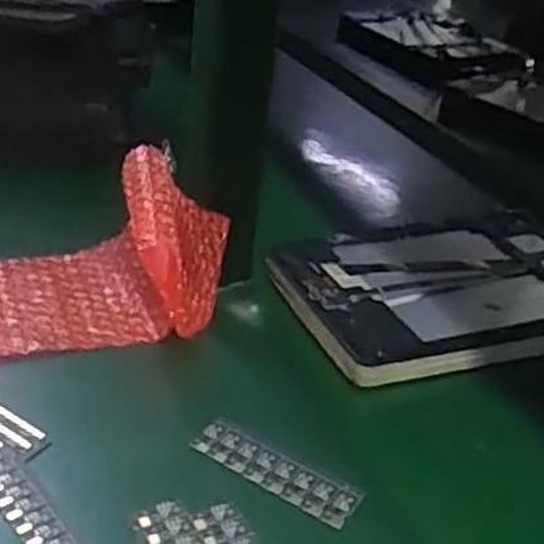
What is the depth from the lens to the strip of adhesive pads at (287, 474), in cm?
43.9
